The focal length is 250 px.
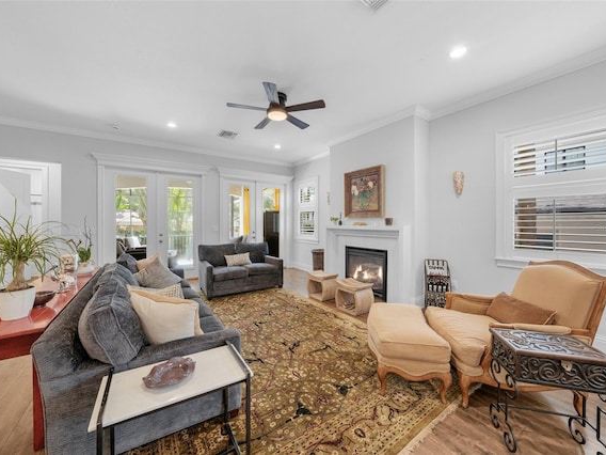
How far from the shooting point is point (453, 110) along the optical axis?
3.50 metres

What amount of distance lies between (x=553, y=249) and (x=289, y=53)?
3.44m

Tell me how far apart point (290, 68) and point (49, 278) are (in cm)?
316

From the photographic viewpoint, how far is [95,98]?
309 centimetres

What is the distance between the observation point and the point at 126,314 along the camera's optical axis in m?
1.30

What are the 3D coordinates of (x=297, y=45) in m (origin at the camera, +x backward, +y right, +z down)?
(-2.23, -0.07, -1.65)

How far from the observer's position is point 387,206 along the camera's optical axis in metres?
3.95

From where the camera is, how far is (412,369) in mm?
1798

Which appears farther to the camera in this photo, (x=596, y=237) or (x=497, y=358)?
(x=596, y=237)

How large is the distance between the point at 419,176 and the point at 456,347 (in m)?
2.54

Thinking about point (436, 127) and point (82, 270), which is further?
point (436, 127)

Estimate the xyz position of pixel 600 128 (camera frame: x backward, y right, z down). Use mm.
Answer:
(-2526, 2861, -955)

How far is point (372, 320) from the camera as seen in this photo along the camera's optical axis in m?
2.11

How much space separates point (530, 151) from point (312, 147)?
349 centimetres

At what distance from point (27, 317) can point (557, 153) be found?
4.77m

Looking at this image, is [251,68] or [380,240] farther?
[380,240]

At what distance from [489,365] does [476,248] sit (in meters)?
2.03

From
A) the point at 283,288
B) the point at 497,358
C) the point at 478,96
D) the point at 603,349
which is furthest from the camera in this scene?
the point at 283,288

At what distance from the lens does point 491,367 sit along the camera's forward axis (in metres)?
1.68

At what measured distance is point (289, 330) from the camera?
2842 mm

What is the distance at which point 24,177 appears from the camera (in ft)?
12.5

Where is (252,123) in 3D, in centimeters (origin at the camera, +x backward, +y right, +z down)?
(-399, -85, -170)

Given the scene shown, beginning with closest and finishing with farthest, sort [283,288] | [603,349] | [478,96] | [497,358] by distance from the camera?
[497,358], [603,349], [478,96], [283,288]
